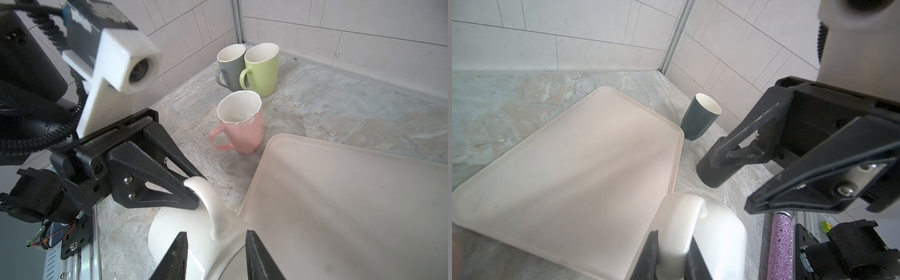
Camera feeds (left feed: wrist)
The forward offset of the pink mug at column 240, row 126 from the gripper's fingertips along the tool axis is 210mm.
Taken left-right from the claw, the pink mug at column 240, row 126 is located 39mm to the right.
